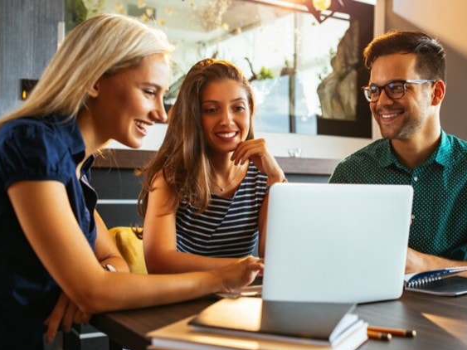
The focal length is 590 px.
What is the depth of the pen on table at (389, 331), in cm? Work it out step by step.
Opposite edges: (367, 329), (416, 334)
Actual span: about 7.7 cm
Apparent span = sqrt((416 - 367)^2 + (334 - 329)^2) = 49 px
Distance = focal length * actual span / apparent span = 590 * 7.7 / 49 = 92.7 cm
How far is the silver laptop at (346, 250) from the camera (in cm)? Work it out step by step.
Opposite edges: (265, 243), (408, 243)
Actual span: about 26.8 cm
Apparent span = 408 - 265 = 143 px
Distance = focal length * actual span / apparent span = 590 * 26.8 / 143 = 110.6 cm
